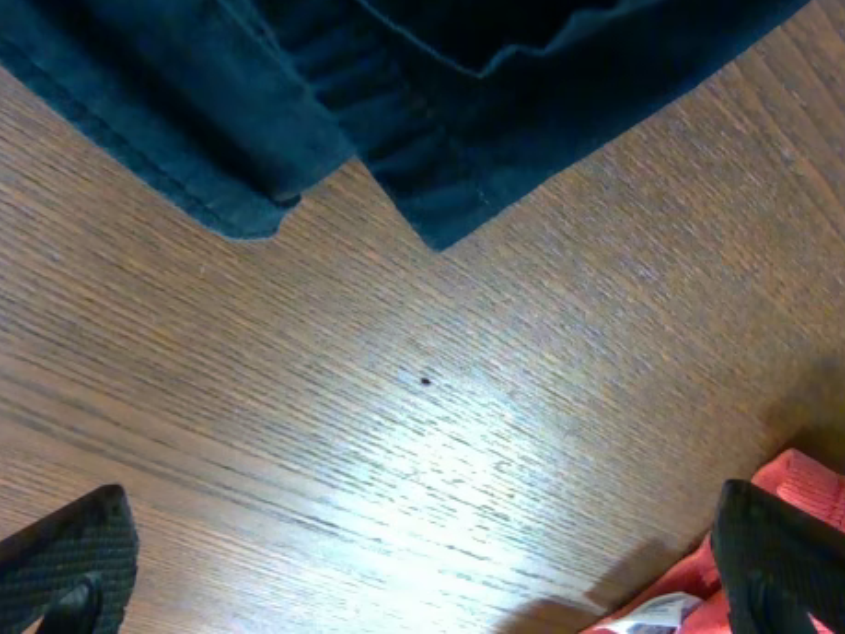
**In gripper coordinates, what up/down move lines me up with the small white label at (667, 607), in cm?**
Down: 12.6 centimetres

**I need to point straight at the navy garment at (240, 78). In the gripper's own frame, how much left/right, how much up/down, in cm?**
Left: 2.8 centimetres, then up: 6.3 centimetres

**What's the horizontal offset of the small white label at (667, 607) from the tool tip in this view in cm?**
Right: 8.9 centimetres

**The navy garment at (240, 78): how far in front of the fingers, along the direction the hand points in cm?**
2.5 centimetres

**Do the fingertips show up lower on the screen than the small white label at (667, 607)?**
No

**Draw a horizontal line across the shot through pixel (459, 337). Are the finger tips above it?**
No

